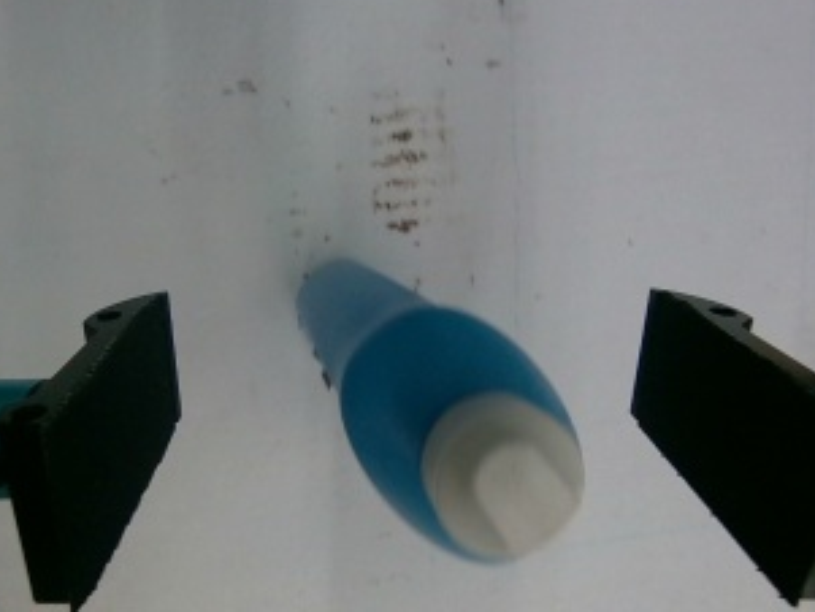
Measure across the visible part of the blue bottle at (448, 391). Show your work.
Real span: about 4.7 cm
Edge pixels: (362, 460), (510, 342)
Span in pixels = sqrt((510 - 362)^2 + (460 - 342)^2) = 189 px
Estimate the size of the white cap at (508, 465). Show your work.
Real span: about 3.0 cm
Edge pixels: (447, 527), (554, 420)
Span in pixels = sqrt((554 - 447)^2 + (527 - 420)^2) = 151 px
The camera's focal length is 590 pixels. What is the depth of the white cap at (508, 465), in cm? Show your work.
Distance = focal length * real span / span in pixels = 590 * 3.0 / 151 = 11.7 cm
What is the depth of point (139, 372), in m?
0.09
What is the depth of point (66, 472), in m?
0.07
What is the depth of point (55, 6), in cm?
26.9
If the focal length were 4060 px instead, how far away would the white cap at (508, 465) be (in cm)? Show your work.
Distance = focal length * real span / span in pixels = 4060 * 3.0 / 151 = 80.7 cm
